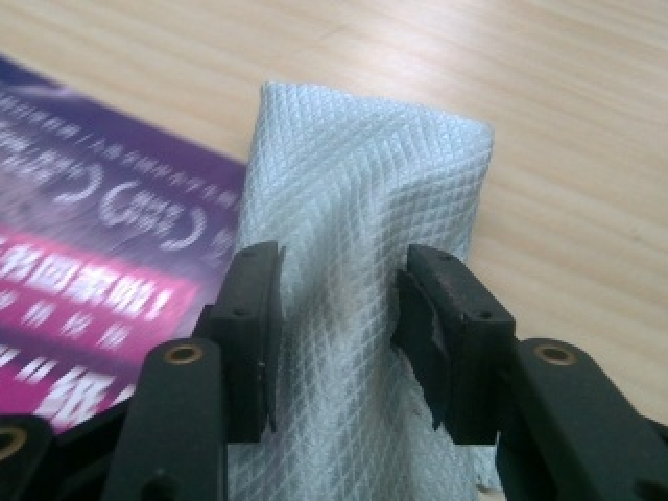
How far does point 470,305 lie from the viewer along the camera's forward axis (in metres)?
0.07

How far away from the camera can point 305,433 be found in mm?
82

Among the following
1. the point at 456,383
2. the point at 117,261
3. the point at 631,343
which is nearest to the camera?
the point at 456,383

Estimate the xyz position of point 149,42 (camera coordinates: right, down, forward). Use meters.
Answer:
(-0.072, -0.080, 0.170)

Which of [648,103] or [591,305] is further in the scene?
[648,103]

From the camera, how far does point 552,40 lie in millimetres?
209

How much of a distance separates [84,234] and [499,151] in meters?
0.14

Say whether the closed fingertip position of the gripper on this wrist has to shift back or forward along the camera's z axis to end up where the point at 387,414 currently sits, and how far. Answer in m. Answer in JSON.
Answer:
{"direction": "back", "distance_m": 0.025}

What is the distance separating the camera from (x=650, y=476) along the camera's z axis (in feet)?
0.15

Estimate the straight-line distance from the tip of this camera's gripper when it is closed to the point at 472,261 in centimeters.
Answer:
5.4

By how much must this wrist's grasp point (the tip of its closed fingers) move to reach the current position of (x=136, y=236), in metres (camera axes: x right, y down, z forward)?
(-0.054, -0.010, 0.006)

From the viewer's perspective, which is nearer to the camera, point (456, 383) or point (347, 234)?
point (456, 383)

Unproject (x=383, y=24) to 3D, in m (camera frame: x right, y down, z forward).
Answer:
(0.021, -0.098, 0.197)

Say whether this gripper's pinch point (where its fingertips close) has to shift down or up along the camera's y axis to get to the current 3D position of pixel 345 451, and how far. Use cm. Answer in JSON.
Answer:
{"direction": "down", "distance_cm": 2.9}

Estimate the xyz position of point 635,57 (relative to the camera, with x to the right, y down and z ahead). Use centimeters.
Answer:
(13.4, -8.6, 21.2)

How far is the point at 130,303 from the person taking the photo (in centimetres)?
11.0

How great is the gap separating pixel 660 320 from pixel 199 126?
0.16 m

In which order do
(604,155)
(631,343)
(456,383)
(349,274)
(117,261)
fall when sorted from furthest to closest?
(604,155), (631,343), (117,261), (349,274), (456,383)

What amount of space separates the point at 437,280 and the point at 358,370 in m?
0.02

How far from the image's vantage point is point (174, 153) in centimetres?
13.3

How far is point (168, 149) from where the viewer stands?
133mm

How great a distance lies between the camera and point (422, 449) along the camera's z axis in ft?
0.29

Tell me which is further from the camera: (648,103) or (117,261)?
(648,103)

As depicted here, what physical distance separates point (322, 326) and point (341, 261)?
14mm

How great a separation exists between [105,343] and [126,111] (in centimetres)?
8.7

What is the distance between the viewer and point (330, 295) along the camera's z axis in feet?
0.30
